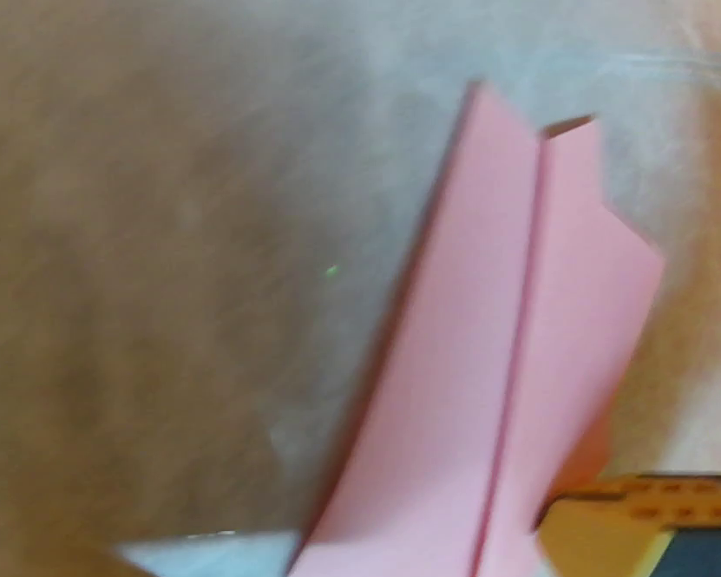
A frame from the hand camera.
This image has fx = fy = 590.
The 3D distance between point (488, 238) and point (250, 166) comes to 2 in.
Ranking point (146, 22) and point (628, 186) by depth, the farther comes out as point (628, 186).
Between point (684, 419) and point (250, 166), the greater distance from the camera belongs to point (684, 419).
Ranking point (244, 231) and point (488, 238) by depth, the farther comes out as point (488, 238).
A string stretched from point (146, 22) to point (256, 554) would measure 3 in.
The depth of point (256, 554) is 4 in.
